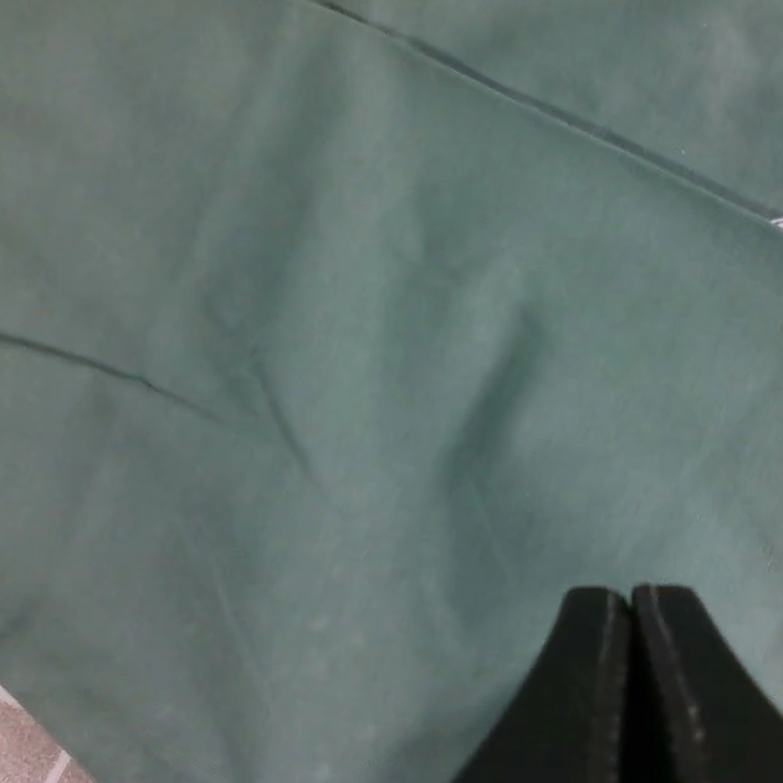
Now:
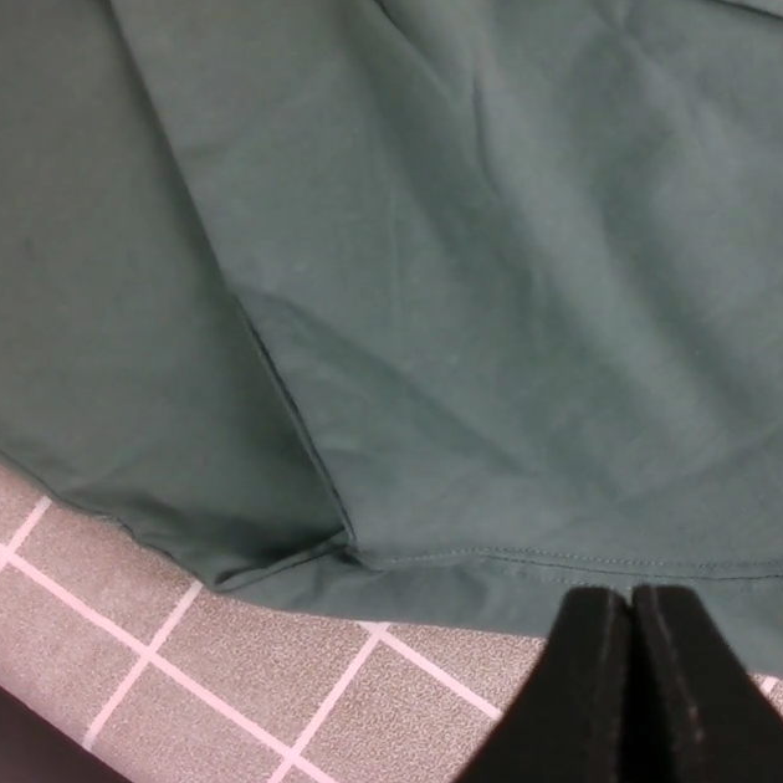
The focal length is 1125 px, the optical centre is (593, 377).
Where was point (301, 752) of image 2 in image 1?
out of view
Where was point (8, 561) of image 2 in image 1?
out of view
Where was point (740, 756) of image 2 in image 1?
on the gripper
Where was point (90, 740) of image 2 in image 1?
out of view
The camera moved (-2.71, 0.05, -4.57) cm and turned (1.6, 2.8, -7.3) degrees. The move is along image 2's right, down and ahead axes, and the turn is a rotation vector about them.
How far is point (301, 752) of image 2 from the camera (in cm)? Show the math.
Same point in image 1: out of view, so can't triangulate
Depth by eye ≈ 31.3 cm
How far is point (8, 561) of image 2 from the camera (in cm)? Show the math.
Same point in image 1: out of view, so can't triangulate
Depth by eye ≈ 31.6 cm
